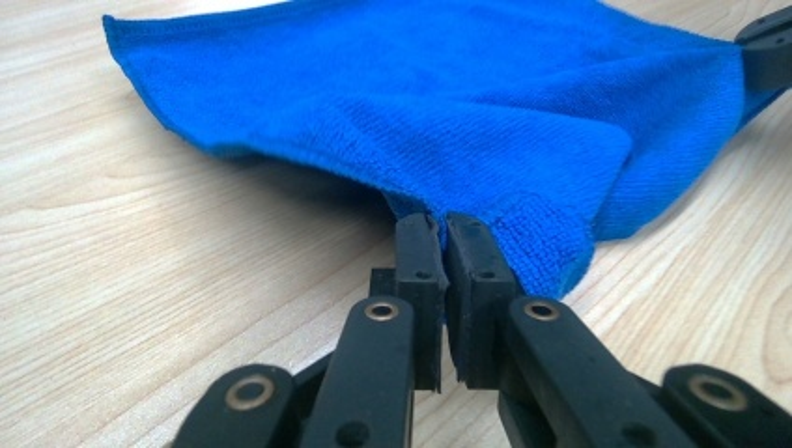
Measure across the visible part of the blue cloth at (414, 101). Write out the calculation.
True size ≈ 27.6 cm
Edge pixels: (153, 20), (688, 186)
Size in the image = √((688 − 153)² + (186 − 20)²) = 560 px
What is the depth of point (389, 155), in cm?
13.3
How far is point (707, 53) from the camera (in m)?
0.175
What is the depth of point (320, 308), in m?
0.147
